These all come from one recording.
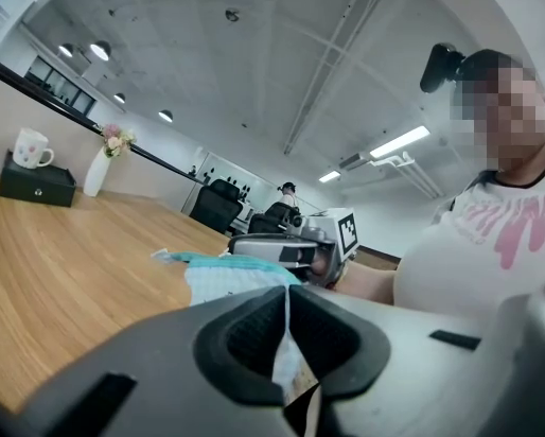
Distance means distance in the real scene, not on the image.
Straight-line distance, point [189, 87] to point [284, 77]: 3.23 metres.
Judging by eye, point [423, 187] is 2.18 metres from the camera.
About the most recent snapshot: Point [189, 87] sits 3.65 metres from the camera.
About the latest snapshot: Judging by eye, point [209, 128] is 4.64 metres from the camera.
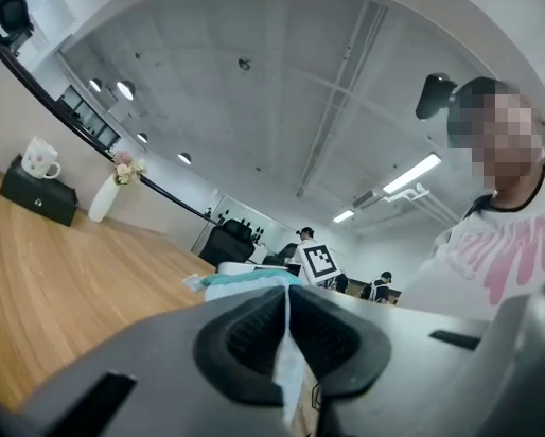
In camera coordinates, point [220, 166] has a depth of 5.36 metres.
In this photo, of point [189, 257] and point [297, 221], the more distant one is point [297, 221].
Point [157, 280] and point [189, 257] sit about 0.47 metres from each other.
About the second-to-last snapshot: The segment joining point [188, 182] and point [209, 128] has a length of 4.33 metres.
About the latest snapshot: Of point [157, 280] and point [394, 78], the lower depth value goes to point [157, 280].
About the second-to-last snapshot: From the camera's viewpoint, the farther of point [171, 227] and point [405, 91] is point [405, 91].
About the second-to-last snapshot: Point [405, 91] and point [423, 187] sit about 1.73 metres from each other.
